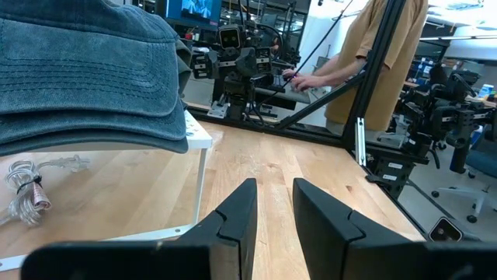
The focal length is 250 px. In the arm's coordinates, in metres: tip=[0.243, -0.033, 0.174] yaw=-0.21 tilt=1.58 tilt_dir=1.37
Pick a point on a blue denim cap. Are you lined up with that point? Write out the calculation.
Blue denim cap: pixel (88, 59)
Going straight down, the gripper lands: below the image
Error right in the image: about -0.134 m
Error up in the image: about 0.088 m
Image right, in the arm's axes = (cos(yaw), sin(yaw)) = (cos(-0.21), sin(-0.21)) = (0.978, -0.208)
Image up, in the arm's axes = (-sin(yaw), cos(yaw)) = (0.208, 0.978)
Move = error right * image right + error up * image up = -0.134 * (0.978, -0.208) + 0.088 * (0.208, 0.978) = (-0.113, 0.114) m
Goal = tip + move = (0.243, -0.033) + (-0.113, 0.114) = (0.130, 0.081) m
Length of the move = sqrt((-0.113)^2 + 0.114^2) = 0.161 m
Lined up (within 0.02 m)? 0.161 >= 0.02, so no
